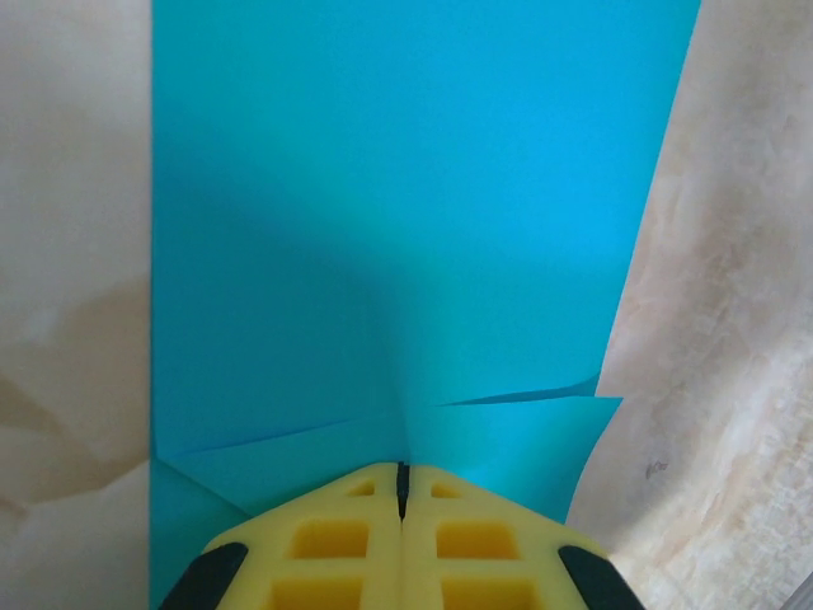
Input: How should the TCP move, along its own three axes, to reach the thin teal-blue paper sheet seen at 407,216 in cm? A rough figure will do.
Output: right 0 cm, up 5 cm and forward 1 cm
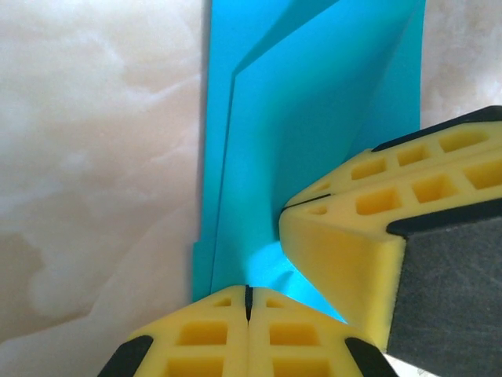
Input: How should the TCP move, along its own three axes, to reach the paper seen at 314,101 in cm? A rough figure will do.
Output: right 2 cm, up 6 cm and forward 3 cm
